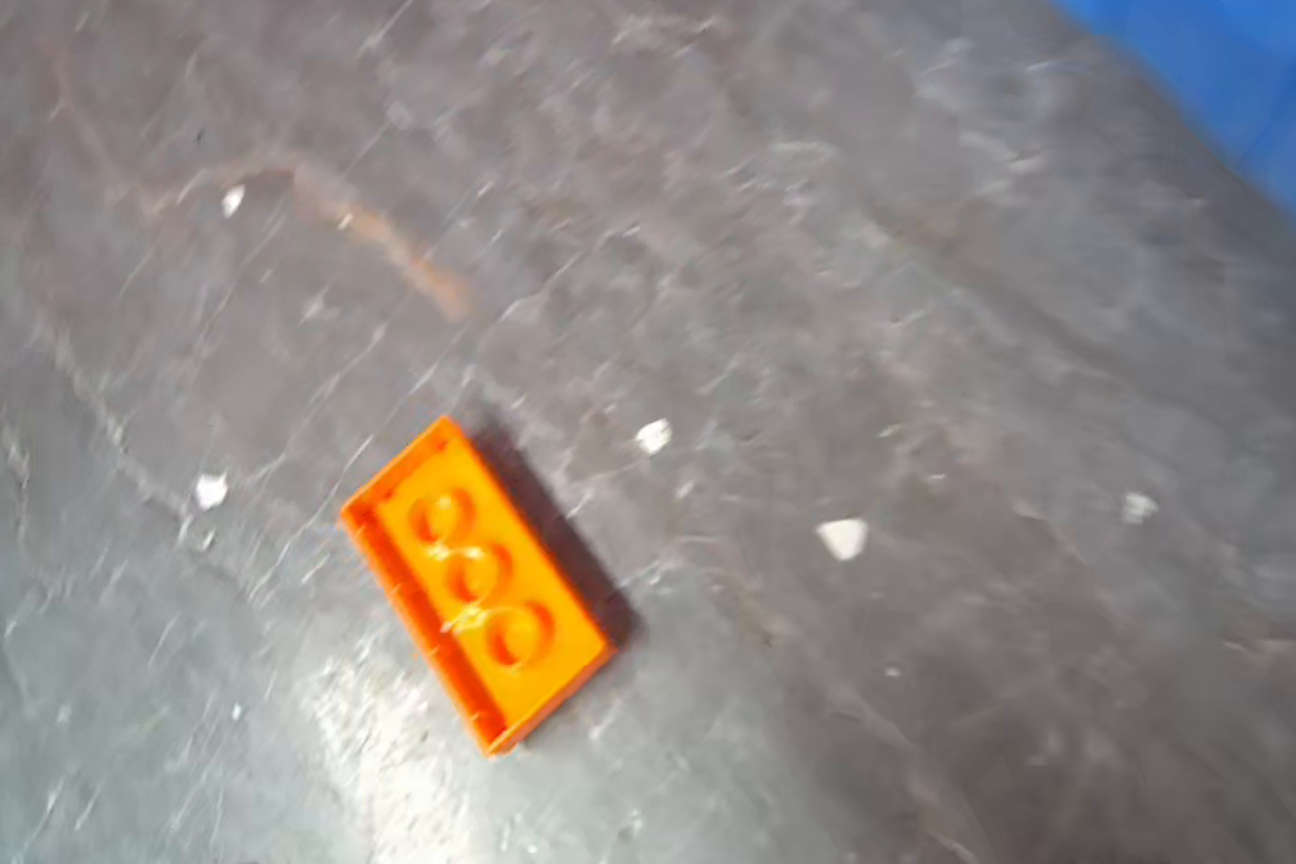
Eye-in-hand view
1. Looking at this picture, how long is the oblong orange lego at (515, 643)? Tell me briefly.
I make the oblong orange lego at (515, 643) about 66 mm.
2. Tell me how far into the scene the oblong orange lego at (515, 643) sits, measured from the camera. Tell me briefly.
Approximately 201 mm.
3. For the oblong orange lego at (515, 643), is its width over 46 mm?
no
